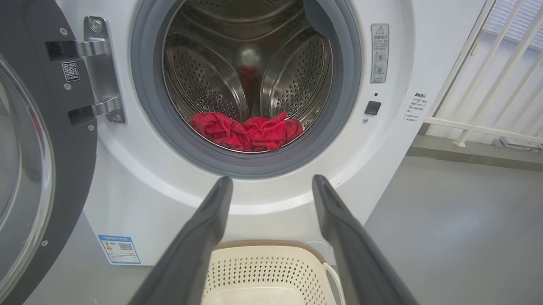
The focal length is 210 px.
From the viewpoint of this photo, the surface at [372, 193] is 39.4 centimeters away.
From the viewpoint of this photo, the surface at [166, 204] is 37.6 centimeters away.
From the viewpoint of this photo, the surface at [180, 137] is 33.6 centimeters away.
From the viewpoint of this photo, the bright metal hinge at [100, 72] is 25.5 centimeters away.
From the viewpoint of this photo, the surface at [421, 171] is 126.1 centimeters away.
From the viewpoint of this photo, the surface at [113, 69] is 26.0 centimeters away.
